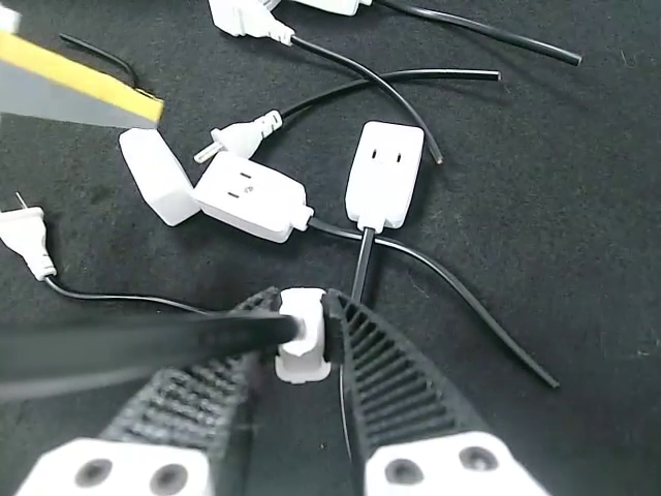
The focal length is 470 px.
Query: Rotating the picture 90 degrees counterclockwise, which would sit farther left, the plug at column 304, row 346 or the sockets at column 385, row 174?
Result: The sockets.
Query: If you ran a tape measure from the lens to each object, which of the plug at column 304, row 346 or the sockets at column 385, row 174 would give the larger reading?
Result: The sockets.
